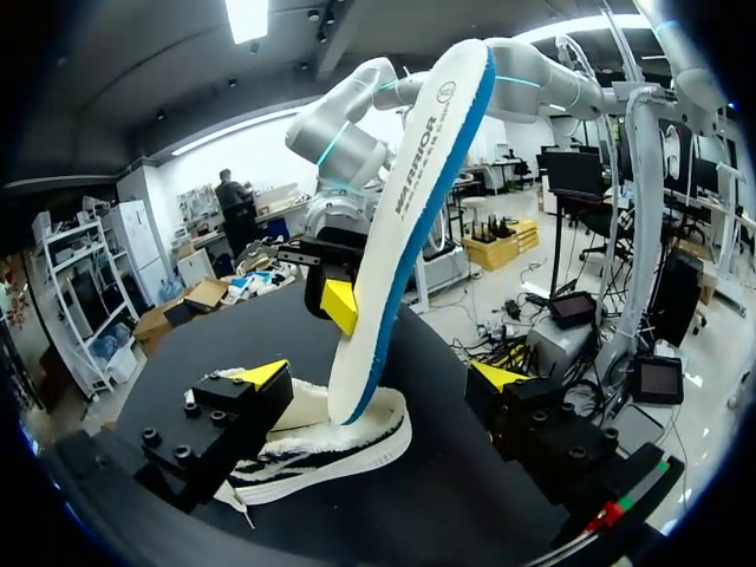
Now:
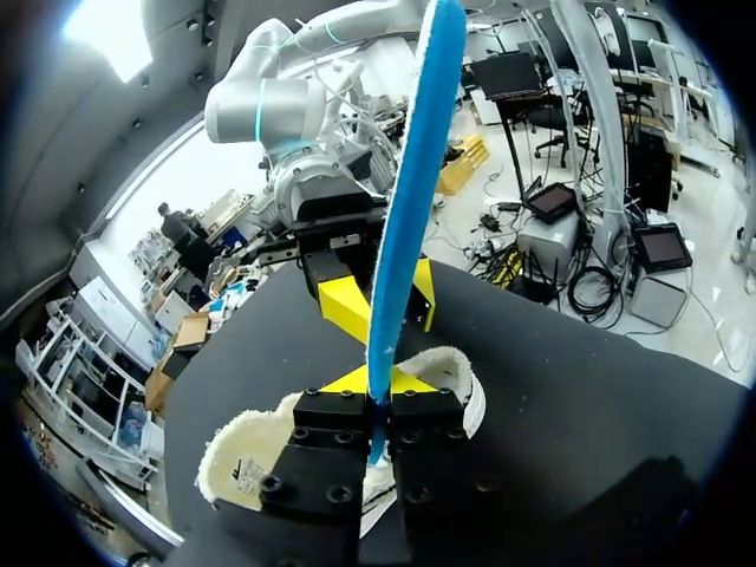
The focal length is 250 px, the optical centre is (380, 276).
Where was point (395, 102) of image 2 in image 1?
[472, 161]
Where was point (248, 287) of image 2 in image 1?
[274, 280]
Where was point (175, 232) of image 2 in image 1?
[226, 199]
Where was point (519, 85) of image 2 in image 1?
[581, 186]
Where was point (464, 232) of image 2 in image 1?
[486, 309]
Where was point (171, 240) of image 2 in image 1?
[221, 204]
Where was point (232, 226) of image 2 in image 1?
[281, 217]
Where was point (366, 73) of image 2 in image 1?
hidden
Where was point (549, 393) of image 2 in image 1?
[459, 459]
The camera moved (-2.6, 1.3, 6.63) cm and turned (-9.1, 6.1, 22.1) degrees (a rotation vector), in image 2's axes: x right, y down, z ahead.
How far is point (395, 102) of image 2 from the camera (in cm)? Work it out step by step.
Match in image 1: (472, 161)
Lens distortion: too large to triangulate
Depth by eye ~ 472.6 cm
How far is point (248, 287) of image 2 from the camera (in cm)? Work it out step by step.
Match in image 1: (274, 280)
Lens distortion: too large to triangulate
Depth by eye ~ 116.5 cm
